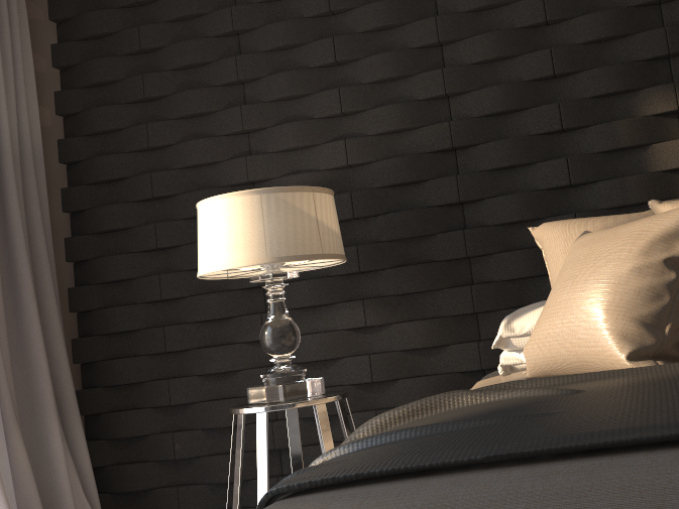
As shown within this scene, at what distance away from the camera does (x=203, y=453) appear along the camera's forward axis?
3444mm

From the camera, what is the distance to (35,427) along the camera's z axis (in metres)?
3.33

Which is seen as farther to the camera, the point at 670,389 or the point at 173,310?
the point at 173,310

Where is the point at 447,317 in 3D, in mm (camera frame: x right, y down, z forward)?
(384, 227, 3158)

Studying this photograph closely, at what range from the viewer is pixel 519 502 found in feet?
3.43

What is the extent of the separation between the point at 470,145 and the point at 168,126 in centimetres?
121

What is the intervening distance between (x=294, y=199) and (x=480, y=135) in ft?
2.74

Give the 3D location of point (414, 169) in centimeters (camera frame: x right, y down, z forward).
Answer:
(27, -31, 321)

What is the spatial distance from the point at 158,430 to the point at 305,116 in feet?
4.32

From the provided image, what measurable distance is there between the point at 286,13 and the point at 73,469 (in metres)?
1.87

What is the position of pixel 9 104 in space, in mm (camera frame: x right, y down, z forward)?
(-1268, -587, 3583)

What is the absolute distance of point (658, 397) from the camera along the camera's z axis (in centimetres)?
132

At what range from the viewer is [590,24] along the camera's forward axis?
119 inches

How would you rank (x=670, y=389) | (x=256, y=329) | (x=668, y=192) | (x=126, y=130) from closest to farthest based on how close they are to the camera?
(x=670, y=389)
(x=668, y=192)
(x=256, y=329)
(x=126, y=130)

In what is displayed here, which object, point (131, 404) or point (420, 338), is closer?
point (420, 338)

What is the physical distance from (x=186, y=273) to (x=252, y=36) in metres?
0.95

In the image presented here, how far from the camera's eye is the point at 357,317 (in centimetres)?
325

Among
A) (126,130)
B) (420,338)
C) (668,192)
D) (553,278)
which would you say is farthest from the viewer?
(126,130)

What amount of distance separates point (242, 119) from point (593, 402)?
2.32 m

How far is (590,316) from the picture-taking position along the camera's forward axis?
6.32 feet

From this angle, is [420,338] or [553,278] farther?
[420,338]

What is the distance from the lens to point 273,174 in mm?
3402

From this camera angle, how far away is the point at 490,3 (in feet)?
10.3
